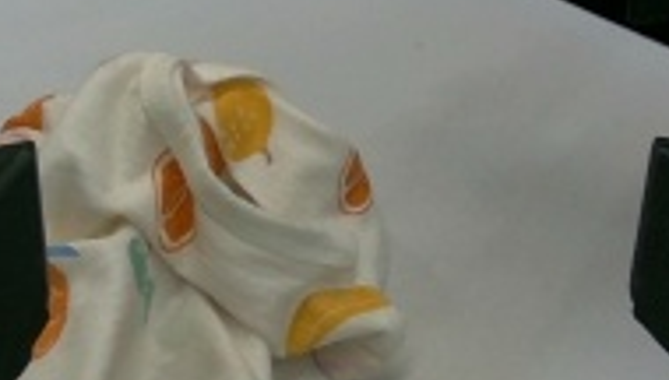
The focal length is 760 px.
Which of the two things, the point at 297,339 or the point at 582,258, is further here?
the point at 582,258

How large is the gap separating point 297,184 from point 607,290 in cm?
14.6

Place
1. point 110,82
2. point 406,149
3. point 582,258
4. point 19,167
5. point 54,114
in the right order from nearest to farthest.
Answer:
point 19,167
point 110,82
point 54,114
point 582,258
point 406,149

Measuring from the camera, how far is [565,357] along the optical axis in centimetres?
29.6

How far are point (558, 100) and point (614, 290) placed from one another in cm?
14.6

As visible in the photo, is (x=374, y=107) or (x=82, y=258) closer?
(x=82, y=258)

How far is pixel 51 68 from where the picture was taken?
1.135 ft

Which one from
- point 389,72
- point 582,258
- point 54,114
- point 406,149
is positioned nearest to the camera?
point 54,114

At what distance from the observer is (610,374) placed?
0.966 feet

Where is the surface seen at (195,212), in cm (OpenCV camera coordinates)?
(-4.2, 0.7, 22.9)

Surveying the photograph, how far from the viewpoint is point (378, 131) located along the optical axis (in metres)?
0.38

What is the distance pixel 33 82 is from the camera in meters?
0.33

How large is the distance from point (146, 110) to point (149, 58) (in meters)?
0.02

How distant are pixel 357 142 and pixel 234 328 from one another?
0.497 feet

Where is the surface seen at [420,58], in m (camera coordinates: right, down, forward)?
(0.049, -0.077, 0.443)

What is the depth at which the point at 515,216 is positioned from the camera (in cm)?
35.3

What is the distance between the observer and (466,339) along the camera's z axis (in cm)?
29.0

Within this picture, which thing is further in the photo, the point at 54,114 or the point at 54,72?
the point at 54,72

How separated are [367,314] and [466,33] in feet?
0.93

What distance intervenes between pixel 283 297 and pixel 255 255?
1.7 cm

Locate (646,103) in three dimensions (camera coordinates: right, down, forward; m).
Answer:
(0.184, -0.052, 0.464)

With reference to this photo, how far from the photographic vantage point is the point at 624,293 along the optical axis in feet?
1.08

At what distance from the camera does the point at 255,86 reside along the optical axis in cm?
27.3
